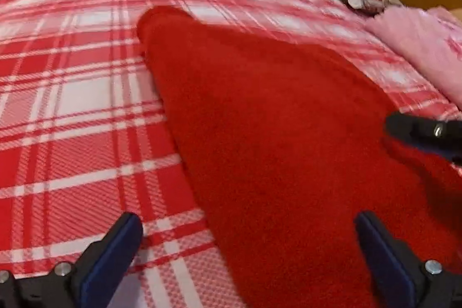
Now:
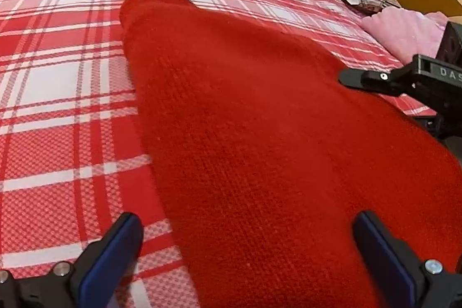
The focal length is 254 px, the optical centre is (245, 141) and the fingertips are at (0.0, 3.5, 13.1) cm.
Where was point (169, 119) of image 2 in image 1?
[198, 122]
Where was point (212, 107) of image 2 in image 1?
[233, 113]
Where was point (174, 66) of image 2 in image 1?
[195, 78]
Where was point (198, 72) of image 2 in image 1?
[217, 83]
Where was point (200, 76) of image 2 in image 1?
[219, 86]
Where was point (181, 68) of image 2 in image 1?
[202, 80]
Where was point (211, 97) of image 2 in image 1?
[231, 105]
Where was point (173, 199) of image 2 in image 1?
[206, 189]
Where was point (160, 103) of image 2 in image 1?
[187, 110]
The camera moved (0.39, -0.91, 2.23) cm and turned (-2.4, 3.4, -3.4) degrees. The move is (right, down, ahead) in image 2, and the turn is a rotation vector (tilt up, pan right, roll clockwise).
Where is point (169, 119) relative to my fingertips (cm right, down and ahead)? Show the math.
Match in image 1: (198, 122)
Lens distortion: too large to triangulate
Depth by eye ≈ 12.2 cm
Right of the camera ≈ -3.8 cm
Down from the camera ≈ -1.1 cm
Offset = (right, down, depth) - fingertips = (-3.8, -1.1, 12.2) - (0.0, 3.5, 13.1) = (-3.8, -4.6, -0.9) cm
If I closed now, would that point be between the fingertips? no
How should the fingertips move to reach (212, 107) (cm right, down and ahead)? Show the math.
Match in image 1: (233, 113)
Lens distortion: small
Corrected for the turn = (233, 113) rotated by (2.4, -3.4, 3.4) degrees = (220, 101)
Disparity in x = 220 - 212 = 8 px, too small to triangulate
Depth by eye ≈ 12.0 cm
Right of the camera = (x - centre x) * depth / focal length = (212 - 245) * 12.0 / 254 = -1.6 cm
Down from the camera = (y - centre y) * depth / focal length = (107 - 141) * 12.0 / 254 = -1.6 cm
Offset = (right, down, depth) - fingertips = (-1.6, -1.6, 12.0) - (0.0, 3.5, 13.1) = (-1.6, -5.1, -1.1) cm
If I closed now, would that point be between the fingertips? no
